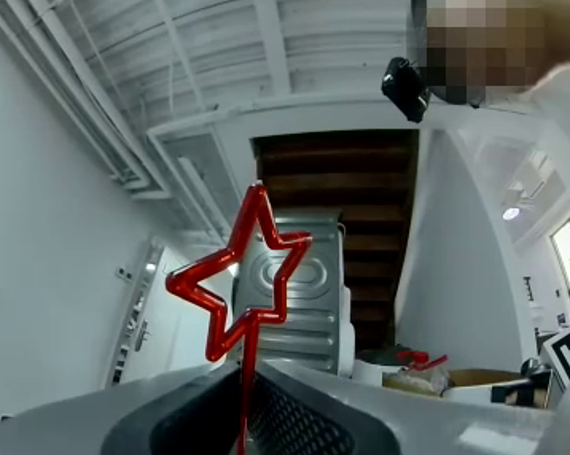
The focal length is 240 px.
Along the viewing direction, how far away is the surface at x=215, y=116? approximately 149 cm
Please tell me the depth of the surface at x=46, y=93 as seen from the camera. approximately 118 cm
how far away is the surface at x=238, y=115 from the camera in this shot approximately 155 cm
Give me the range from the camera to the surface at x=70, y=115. approximately 130 cm
